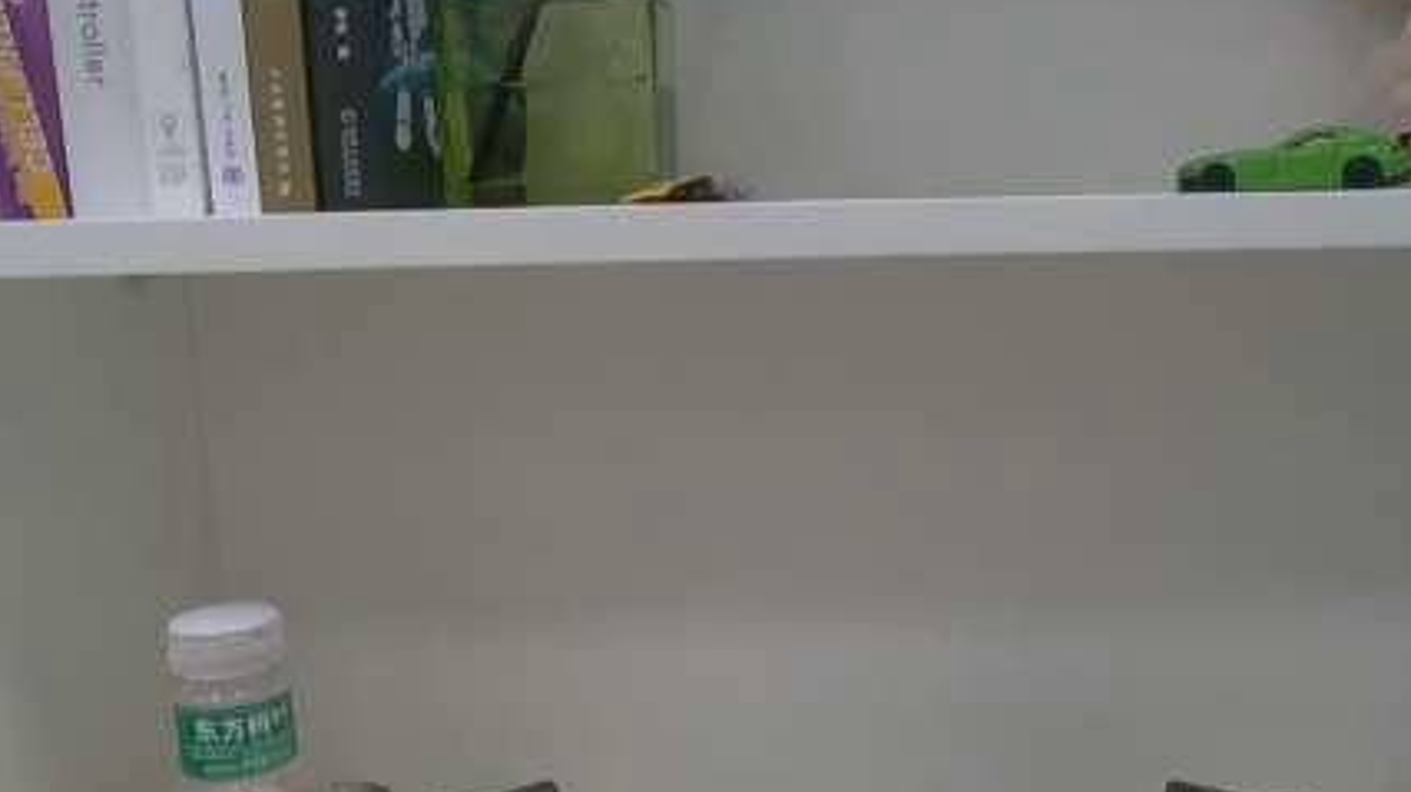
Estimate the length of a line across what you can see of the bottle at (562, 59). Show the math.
True size ≈ 9.0 cm
Edge pixels: (442, 59), (667, 59)
Size in the image = 667 - 442 = 225 px
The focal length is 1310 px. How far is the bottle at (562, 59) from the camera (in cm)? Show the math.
Depth = focal length * true size / size in the image = 1310 * 9.0 / 225 = 52.4 cm
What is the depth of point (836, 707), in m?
0.699
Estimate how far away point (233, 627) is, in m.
0.466
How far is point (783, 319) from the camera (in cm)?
66.0
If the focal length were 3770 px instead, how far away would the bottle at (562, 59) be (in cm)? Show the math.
Depth = focal length * true size / size in the image = 3770 * 9.0 / 225 = 150.8 cm
